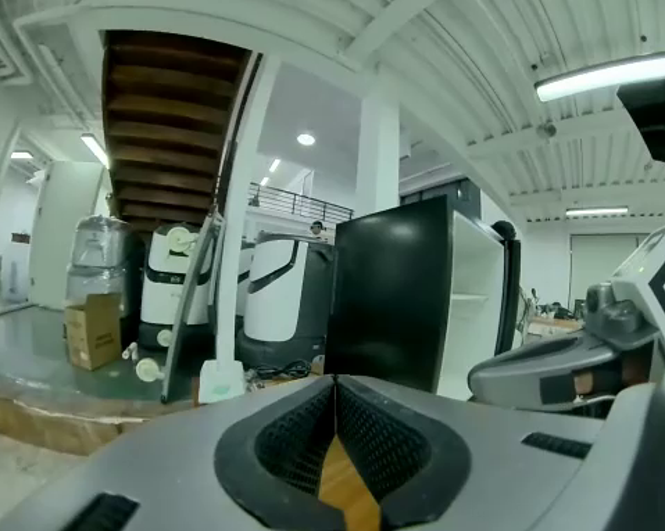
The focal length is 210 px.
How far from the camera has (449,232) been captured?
384 millimetres

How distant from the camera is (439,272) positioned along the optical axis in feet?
1.274

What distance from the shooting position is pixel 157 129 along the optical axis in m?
1.743

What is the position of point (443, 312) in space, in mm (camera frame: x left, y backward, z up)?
(-215, -372, -91)

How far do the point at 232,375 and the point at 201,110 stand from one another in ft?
8.685

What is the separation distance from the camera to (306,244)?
1807 mm

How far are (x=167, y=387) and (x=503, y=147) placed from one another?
15.151 feet

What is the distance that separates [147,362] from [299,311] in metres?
1.200

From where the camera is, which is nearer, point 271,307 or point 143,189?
point 271,307

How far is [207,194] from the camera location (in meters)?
2.720

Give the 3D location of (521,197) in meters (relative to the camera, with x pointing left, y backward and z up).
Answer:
(-4.549, -3.944, 1.689)

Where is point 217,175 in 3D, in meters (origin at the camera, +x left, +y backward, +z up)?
(1.544, -2.508, 1.226)

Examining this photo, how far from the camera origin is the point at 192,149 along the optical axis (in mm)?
2131

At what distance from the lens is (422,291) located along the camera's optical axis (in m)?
0.414

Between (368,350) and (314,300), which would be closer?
(368,350)

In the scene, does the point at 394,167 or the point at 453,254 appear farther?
the point at 394,167

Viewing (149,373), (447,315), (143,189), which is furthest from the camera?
(143,189)

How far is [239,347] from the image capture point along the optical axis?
5.580 ft

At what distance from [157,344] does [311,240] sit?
1754 mm

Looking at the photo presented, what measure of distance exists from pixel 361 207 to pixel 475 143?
8.762ft

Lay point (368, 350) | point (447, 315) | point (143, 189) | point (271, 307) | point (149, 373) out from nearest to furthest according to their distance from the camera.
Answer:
1. point (447, 315)
2. point (368, 350)
3. point (149, 373)
4. point (271, 307)
5. point (143, 189)

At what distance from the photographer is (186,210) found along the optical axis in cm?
274.9

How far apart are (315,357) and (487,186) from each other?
433.4 cm
